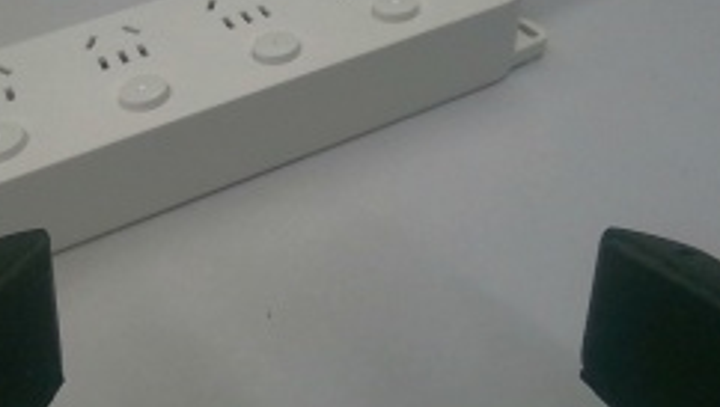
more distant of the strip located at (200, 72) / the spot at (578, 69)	The spot at (578, 69).
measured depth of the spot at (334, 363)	0.159 m.
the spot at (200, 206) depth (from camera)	0.193 m.
